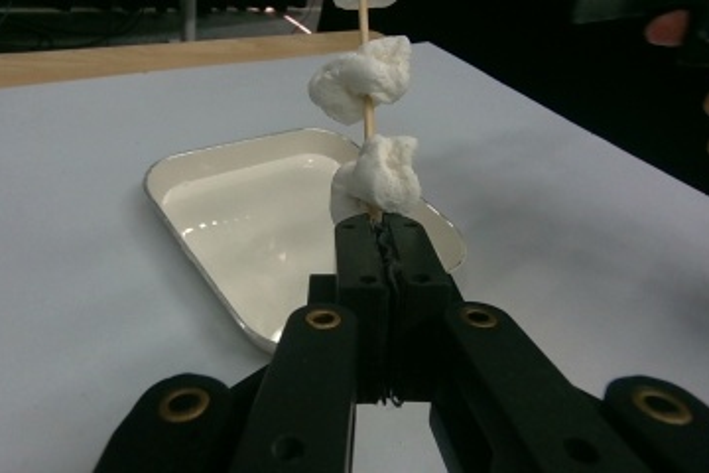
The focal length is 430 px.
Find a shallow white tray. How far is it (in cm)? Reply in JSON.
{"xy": [237, 192], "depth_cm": 26.7}
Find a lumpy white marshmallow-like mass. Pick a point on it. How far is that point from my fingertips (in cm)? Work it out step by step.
Where the fingertips would meet: at (373, 261), depth ≈ 11.2 cm
Lumpy white marshmallow-like mass: at (367, 73), depth ≈ 9.9 cm
Forward = object depth - fingertip depth = 9.9 - 11.2 = -1.3 cm
Right of the fingertips ≈ -0.3 cm
Down from the fingertips ≈ -4.4 cm
Distance = sqrt(forward^2 + right^2 + down^2) = sqrt((-1.3)^2 + (-0.3)^2 + (-4.4)^2) = 4.6 cm
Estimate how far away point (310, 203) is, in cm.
27.6
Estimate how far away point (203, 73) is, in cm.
37.4
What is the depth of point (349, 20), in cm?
124.7
